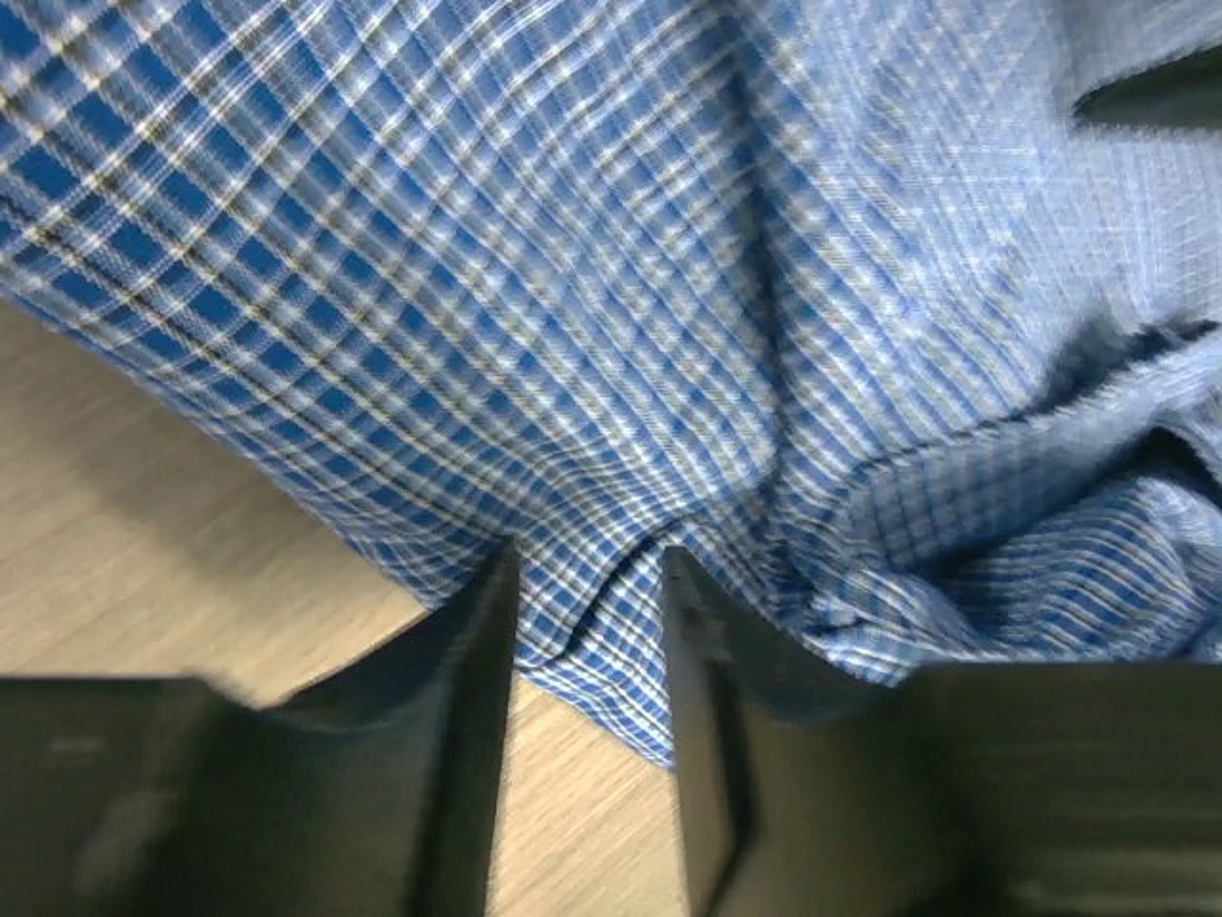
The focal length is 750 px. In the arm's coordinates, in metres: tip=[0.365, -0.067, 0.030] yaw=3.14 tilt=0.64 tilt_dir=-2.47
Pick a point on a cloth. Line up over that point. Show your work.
Cloth: at (783, 287)
Where the gripper would land: (584, 543)
Gap right in the picture ≈ 0.041 m
Gap up in the picture ≈ 0.049 m
Picture right, in the arm's axes = (cos(yaw), sin(yaw)) = (cos(3.14), sin(3.14)) = (-1.000, 0.002)
Picture up, in the arm's axes = (-sin(yaw), cos(yaw)) = (-0.002, -1.000)
Move = gap right · picture right + gap up · picture up = 0.041 · (-1.000, 0.002) + 0.049 · (-0.002, -1.000) = (-0.041, -0.049) m
Target = tip + move = (0.365, -0.067) + (-0.041, -0.049) = (0.324, -0.116) m
Distance to move = √((-0.041)² + (-0.049)²) = 0.064 m
Lined up already (within 0.02 m)? 0.064 ≥ 0.02, so no
